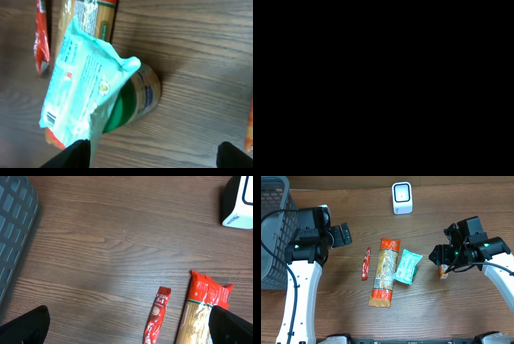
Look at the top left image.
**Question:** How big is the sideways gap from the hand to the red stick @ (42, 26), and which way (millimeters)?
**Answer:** Left 178 millimeters

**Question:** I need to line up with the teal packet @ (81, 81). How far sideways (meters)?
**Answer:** Left 0.061 meters

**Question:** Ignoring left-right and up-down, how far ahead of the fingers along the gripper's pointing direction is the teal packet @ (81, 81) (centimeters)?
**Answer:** 8.5 centimeters

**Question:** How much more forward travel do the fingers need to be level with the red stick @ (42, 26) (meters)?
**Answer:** 0.259 meters

